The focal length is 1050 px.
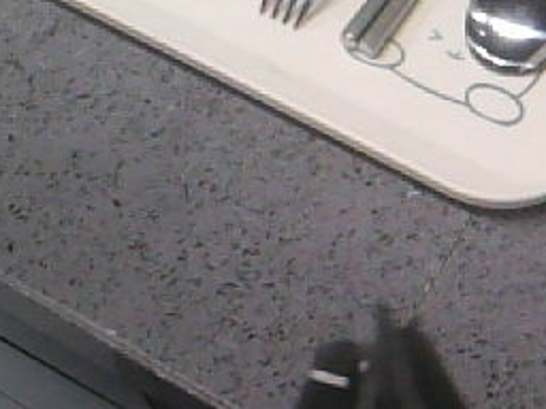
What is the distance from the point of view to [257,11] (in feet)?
1.229

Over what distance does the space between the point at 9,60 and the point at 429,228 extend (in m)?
0.161

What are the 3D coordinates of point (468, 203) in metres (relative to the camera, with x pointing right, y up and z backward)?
(0.060, 0.000, -0.322)

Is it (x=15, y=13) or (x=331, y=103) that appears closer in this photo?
(x=331, y=103)

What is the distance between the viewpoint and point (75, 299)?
33.0 centimetres

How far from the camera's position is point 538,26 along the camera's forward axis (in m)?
0.347

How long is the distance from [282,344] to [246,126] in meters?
0.078

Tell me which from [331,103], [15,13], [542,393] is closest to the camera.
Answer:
[542,393]

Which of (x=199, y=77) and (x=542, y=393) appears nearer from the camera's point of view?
(x=542, y=393)

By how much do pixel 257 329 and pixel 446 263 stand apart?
0.061m

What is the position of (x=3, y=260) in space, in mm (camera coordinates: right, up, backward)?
(-84, -17, -339)

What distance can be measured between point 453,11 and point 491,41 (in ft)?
0.075

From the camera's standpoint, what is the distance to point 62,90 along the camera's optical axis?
36.8cm

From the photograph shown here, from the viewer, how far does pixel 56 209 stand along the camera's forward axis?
1.135ft

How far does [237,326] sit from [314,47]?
10.5 cm

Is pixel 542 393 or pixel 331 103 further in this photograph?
pixel 331 103

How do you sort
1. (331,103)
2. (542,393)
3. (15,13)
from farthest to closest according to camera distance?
(15,13), (331,103), (542,393)

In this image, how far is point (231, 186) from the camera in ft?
1.127

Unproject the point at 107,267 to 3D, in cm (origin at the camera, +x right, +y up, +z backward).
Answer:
(-5.1, -1.9, -33.4)

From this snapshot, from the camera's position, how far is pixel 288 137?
35.0 cm

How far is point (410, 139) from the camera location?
0.342 meters

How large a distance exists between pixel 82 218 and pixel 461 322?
0.410 ft

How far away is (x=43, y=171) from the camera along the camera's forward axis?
13.91 inches
